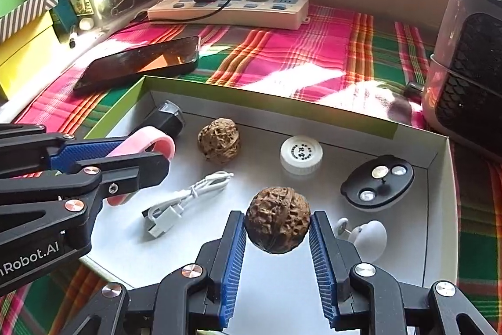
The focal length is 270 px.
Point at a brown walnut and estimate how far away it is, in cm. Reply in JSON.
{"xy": [278, 219], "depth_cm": 10.6}
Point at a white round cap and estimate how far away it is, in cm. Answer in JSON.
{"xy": [301, 153], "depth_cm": 16.6}
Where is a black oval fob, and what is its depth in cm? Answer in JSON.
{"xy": [378, 183], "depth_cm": 15.0}
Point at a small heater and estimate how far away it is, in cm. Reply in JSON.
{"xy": [501, 72], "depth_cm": 13.2}
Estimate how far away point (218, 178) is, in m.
0.164
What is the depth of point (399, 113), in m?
0.219
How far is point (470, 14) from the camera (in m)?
0.128
